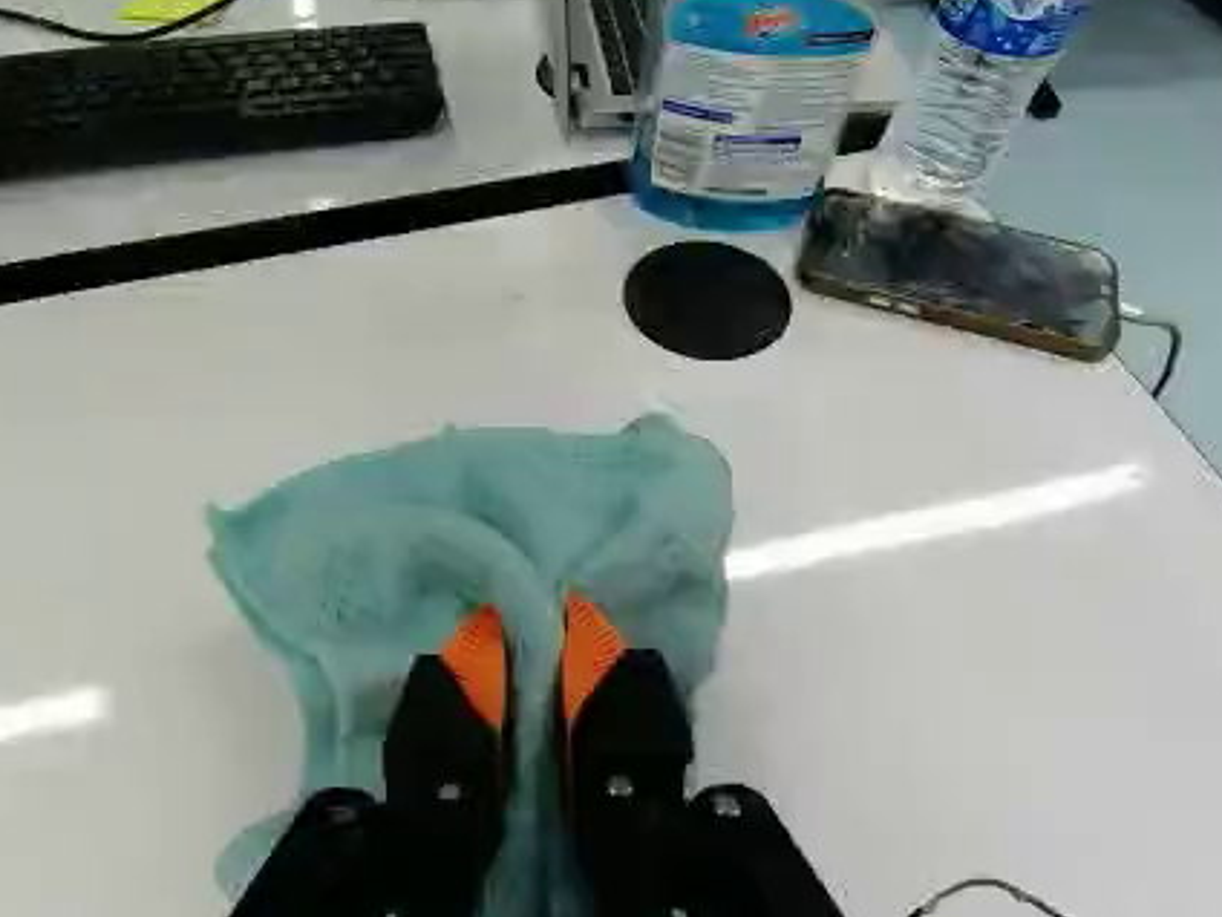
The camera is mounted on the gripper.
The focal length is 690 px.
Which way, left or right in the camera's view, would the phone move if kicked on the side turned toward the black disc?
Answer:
right
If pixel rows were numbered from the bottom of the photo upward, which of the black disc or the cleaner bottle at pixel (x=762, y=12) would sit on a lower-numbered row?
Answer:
the black disc
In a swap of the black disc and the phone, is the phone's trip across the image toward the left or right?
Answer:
left
